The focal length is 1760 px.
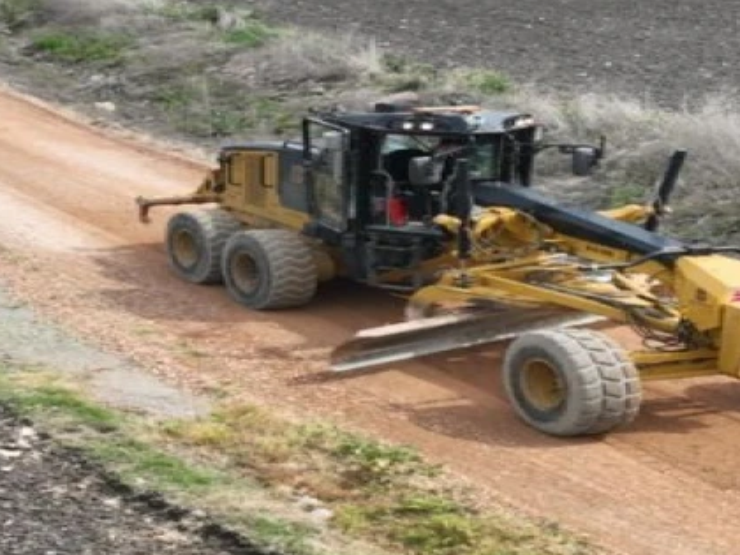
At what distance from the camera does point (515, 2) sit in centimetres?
3835

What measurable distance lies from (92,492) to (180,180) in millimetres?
11398

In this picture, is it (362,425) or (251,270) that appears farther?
(251,270)

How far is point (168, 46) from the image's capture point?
30602mm

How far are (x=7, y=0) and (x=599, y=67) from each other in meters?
16.3

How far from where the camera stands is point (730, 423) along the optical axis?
488 inches

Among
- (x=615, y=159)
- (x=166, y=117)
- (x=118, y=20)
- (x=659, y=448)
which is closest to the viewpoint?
(x=659, y=448)

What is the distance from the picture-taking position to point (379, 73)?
2667 centimetres

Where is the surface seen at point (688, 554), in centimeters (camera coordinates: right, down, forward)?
(183, 159, 1004)

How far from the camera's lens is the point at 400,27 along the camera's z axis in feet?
111

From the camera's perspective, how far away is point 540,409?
12238 millimetres

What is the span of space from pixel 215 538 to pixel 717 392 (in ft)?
14.9

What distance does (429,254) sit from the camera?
47.7 feet

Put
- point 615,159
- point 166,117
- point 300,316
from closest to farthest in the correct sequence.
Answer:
point 300,316
point 615,159
point 166,117

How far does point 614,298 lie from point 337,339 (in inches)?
112

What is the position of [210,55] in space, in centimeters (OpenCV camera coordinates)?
(-265, -370, 2962)

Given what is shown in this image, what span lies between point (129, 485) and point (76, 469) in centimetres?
50

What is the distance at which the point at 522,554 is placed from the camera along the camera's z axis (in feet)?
32.6

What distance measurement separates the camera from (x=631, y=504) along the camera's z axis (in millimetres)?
10843

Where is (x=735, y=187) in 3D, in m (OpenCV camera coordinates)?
(3.79, -0.93, 18.09)

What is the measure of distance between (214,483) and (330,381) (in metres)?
2.70

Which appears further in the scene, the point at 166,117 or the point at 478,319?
the point at 166,117

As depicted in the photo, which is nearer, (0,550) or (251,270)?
(0,550)
